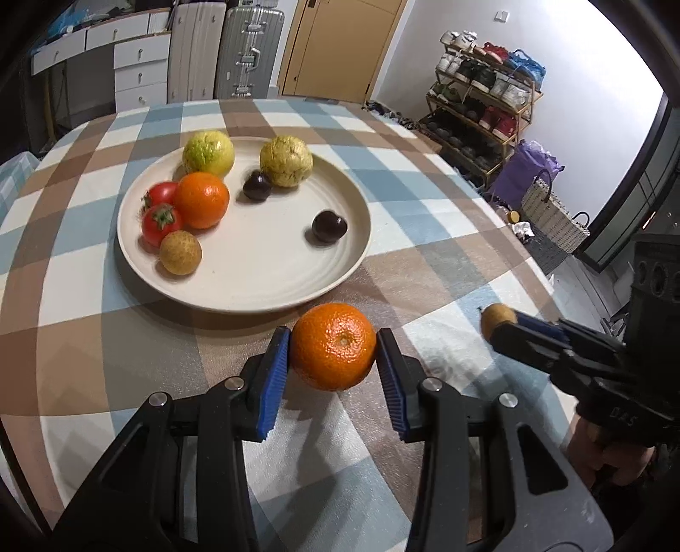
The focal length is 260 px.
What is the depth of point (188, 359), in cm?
12.1
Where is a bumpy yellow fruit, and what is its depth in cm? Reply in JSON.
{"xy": [286, 160], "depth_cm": 20.1}
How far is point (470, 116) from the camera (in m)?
1.207
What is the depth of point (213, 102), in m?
0.357
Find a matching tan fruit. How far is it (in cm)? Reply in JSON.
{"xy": [181, 258], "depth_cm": 13.3}
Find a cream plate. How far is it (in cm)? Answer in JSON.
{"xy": [255, 293], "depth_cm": 15.7}
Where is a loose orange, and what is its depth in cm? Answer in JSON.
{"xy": [334, 358], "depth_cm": 10.2}
